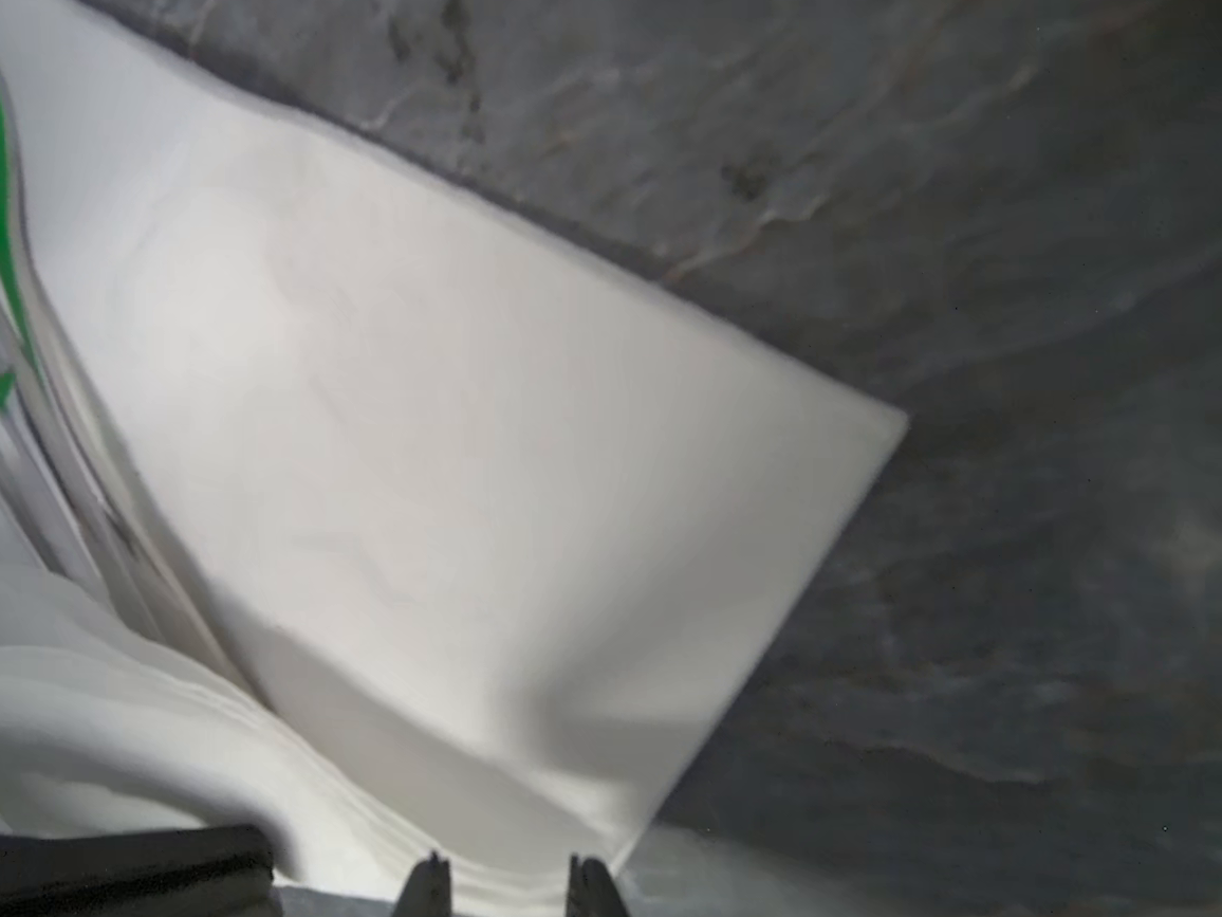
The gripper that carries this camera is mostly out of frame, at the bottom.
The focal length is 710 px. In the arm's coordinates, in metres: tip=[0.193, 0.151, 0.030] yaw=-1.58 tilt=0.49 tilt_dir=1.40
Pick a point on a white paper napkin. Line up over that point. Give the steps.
White paper napkin: pixel (505, 493)
Where the gripper would land: (554, 800)
Offset right in the picture ≈ -0.008 m
Offset up in the picture ≈ 0.046 m
Picture right, in the arm's axes = (cos(yaw), sin(yaw)) = (cos(-1.58), sin(-1.58)) = (-0.009, -1.000)
Picture up, in the arm's axes = (-sin(yaw), cos(yaw)) = (1.000, -0.009)
Move = offset right * picture right + offset up * picture up = -0.008 * (-0.009, -1.000) + 0.046 * (1.000, -0.009) = (0.046, 0.008) m
New position = tip + move = (0.193, 0.151) + (0.046, 0.008) = (0.239, 0.159) m
Distance to move = sqrt(0.046^2 + 0.008^2) = 0.047 m
Already lined up (within 0.02 m)? 0.047 >= 0.02, so no
